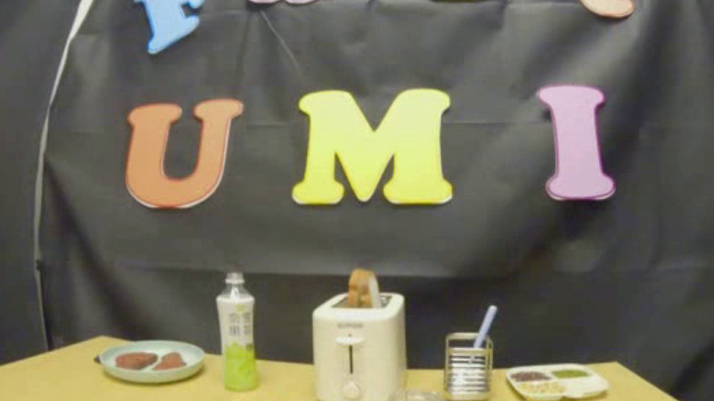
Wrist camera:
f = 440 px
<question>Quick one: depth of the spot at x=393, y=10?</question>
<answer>1004 mm</answer>
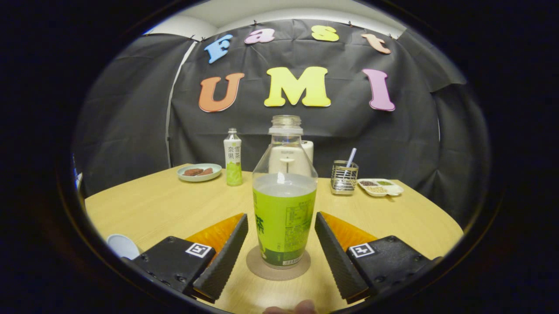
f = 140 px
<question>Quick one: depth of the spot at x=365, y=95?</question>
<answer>547 mm</answer>
